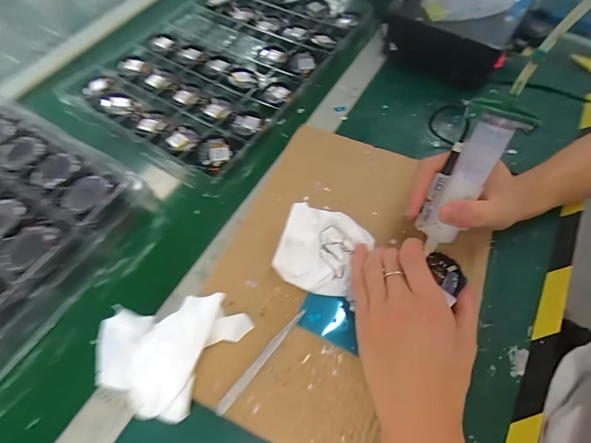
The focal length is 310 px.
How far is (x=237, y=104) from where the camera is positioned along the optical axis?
1.443 ft

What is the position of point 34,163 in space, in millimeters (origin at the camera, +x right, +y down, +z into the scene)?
(-297, -66, 348)

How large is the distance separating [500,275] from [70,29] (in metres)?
0.775

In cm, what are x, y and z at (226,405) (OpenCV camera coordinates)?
(-5.8, 15.4, 25.5)

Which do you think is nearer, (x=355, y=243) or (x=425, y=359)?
(x=425, y=359)

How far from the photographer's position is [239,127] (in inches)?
16.30

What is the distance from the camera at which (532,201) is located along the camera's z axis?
0.297 m

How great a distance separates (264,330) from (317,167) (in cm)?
18.9

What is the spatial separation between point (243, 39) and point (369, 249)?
0.432 metres

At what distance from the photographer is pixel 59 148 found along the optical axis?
36.7 cm

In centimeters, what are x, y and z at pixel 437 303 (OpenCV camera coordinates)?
(11.3, 6.5, 24.3)

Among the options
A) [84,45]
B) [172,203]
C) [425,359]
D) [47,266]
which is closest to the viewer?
[425,359]

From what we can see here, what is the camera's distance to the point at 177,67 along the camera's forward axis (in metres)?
0.472

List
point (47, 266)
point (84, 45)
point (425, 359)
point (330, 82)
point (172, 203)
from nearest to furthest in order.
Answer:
point (425, 359)
point (47, 266)
point (172, 203)
point (330, 82)
point (84, 45)

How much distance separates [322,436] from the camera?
9.75 inches

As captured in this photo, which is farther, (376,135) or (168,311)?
(376,135)

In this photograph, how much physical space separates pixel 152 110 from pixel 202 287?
28.1 cm

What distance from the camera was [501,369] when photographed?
0.276 meters

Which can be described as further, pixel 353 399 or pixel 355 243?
pixel 355 243

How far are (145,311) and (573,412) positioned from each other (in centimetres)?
53.9

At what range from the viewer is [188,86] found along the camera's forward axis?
45.8 centimetres

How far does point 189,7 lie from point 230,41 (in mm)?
116

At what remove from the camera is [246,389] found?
0.855 feet
